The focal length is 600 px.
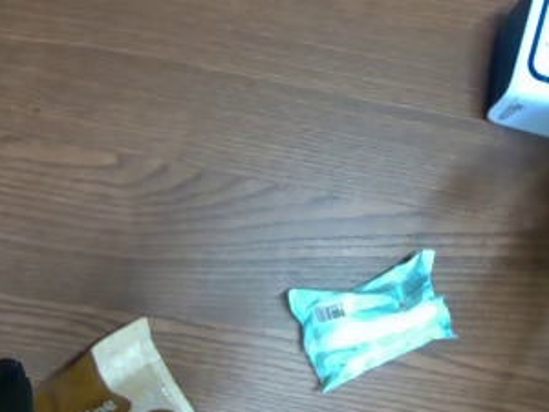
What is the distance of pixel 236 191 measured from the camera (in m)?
0.51

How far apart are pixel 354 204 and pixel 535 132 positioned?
19.1cm

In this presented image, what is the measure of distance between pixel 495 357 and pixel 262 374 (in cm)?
20.2

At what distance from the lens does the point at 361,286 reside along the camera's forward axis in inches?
19.83

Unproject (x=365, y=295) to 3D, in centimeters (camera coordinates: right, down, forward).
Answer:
(7.7, 7.5, 49.8)

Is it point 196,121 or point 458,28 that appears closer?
point 196,121

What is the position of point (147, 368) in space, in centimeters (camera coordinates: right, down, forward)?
(-9.5, 12.3, 46.7)

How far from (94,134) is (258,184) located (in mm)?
140

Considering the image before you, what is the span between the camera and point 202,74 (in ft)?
1.71

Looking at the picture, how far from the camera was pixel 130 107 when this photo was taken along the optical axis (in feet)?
1.67

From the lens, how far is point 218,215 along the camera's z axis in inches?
19.78

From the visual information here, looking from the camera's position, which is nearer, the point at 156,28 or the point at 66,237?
the point at 66,237

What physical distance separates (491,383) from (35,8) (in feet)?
1.65

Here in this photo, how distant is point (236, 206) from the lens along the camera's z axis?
0.51m

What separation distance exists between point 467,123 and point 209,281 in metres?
0.28

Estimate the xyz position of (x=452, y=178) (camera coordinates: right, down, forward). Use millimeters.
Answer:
(164, -25, 530)

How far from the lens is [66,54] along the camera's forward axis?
512 millimetres

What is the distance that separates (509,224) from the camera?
0.53m

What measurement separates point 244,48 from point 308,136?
97 mm

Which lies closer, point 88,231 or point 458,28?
point 88,231

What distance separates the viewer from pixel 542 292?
0.52 m
